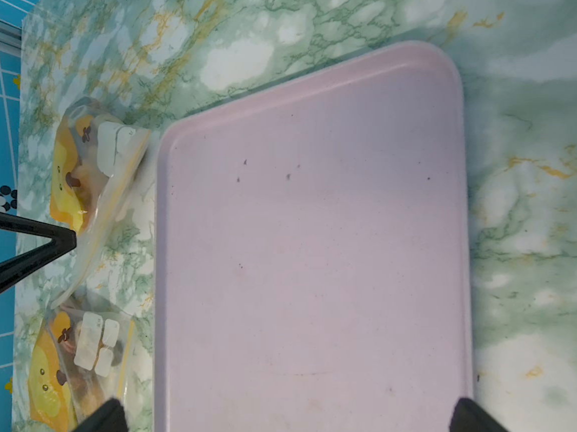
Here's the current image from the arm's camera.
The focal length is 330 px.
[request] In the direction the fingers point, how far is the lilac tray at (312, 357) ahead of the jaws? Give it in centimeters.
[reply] Approx. 10.3 cm.
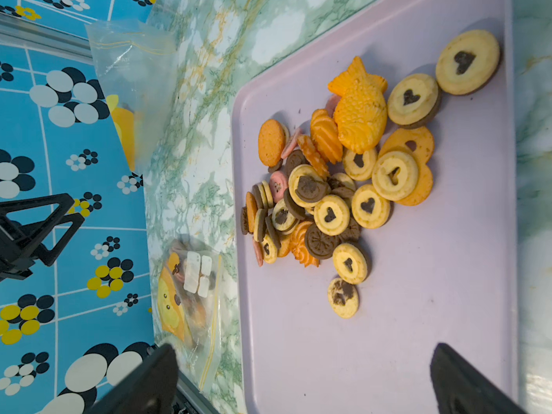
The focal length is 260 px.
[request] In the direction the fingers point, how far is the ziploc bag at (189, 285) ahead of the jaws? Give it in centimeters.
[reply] Approx. 24.7 cm.
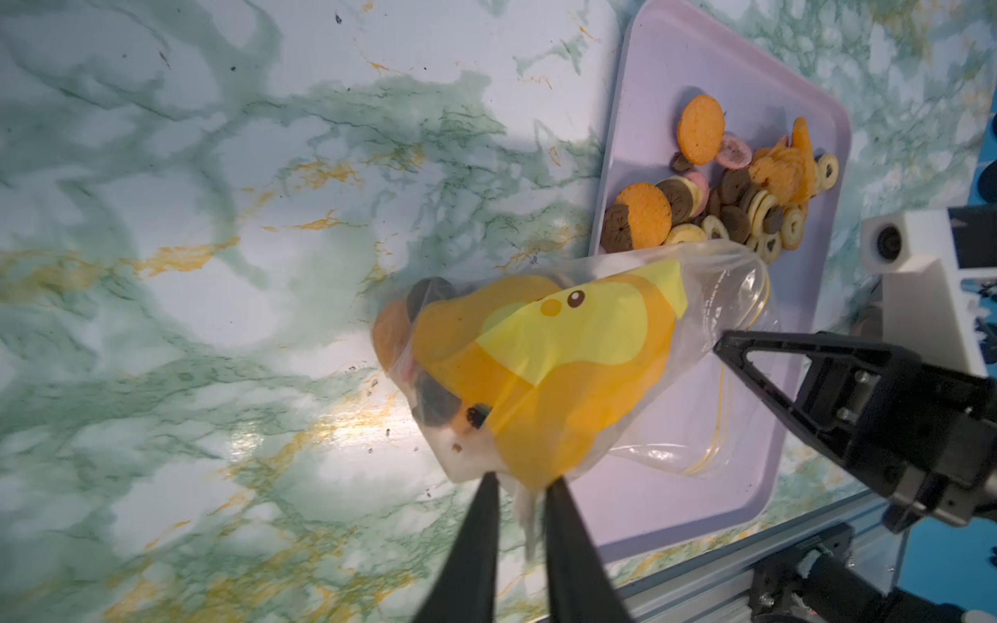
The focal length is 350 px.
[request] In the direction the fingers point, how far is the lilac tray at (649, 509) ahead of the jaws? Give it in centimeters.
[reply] Approx. 13.1 cm.
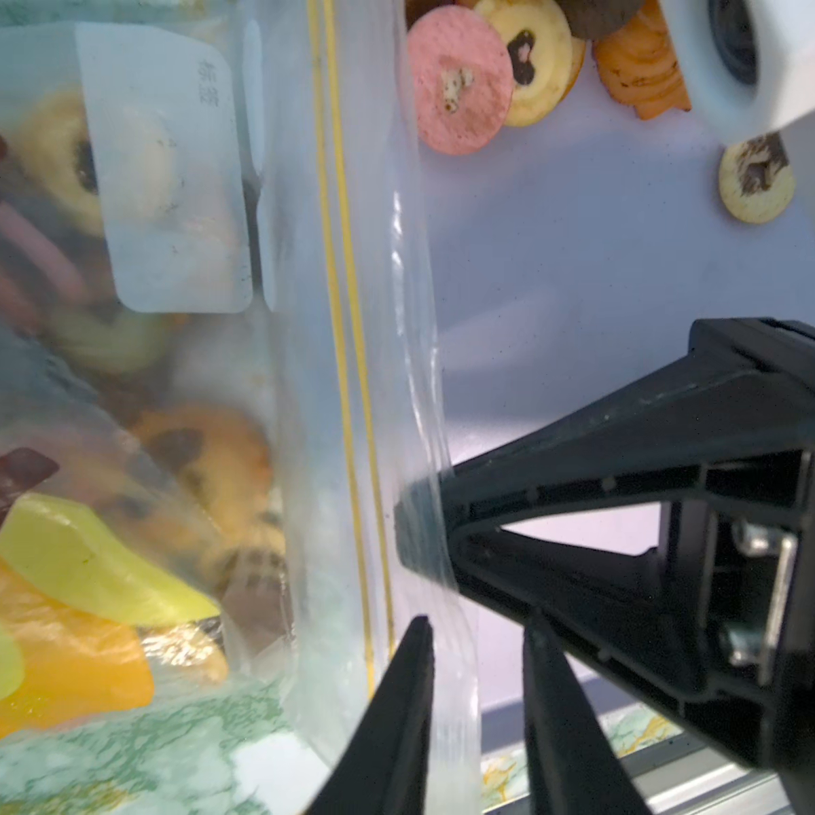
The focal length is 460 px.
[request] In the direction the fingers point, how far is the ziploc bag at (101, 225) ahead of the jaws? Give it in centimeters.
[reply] Approx. 5.4 cm.
